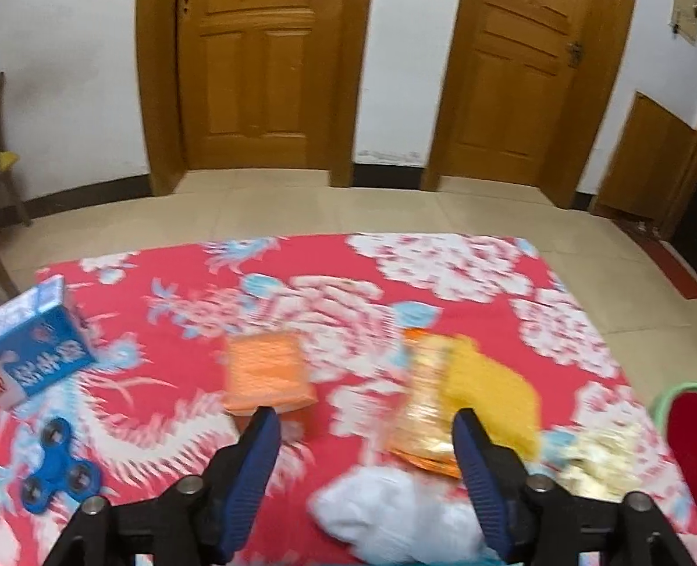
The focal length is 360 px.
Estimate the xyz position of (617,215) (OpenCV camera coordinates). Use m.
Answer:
(1.779, -0.512, 1.882)

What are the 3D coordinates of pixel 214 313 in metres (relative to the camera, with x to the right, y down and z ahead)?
(-0.107, 0.022, 0.271)

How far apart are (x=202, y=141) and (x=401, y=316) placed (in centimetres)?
180.8

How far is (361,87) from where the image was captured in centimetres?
138.5

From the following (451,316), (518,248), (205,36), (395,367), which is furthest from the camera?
(205,36)

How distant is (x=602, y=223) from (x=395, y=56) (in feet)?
5.185

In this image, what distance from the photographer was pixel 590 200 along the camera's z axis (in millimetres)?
1850

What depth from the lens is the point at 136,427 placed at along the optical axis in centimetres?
18.8

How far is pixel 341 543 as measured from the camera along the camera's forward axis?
149 mm

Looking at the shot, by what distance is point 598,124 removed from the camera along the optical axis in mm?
1483

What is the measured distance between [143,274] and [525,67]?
6.656ft

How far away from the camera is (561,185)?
182.6 cm

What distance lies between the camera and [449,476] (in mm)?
179

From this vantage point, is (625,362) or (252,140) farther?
(252,140)

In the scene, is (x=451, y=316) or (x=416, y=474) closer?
(x=416, y=474)

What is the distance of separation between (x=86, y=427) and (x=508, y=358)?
1.037ft

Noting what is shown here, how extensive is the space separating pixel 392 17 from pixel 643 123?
5.149 ft

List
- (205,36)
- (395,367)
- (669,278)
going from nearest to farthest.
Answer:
(395,367) < (205,36) < (669,278)

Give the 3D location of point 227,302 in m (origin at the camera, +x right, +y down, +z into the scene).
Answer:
(-0.099, 0.015, 0.280)

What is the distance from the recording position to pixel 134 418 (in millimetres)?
193

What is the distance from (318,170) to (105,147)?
44.36 inches

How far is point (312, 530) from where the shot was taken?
0.154m

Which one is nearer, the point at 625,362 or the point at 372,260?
the point at 372,260
